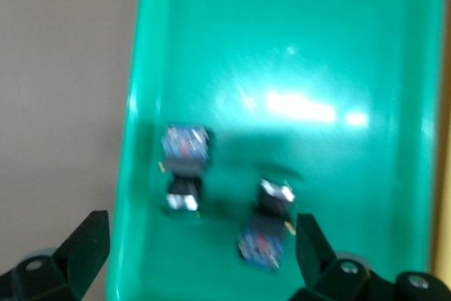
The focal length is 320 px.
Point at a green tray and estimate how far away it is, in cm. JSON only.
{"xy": [299, 50], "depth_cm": 28.6}
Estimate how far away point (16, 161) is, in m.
0.313
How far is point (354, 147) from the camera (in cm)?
27.4
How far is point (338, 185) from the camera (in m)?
0.274
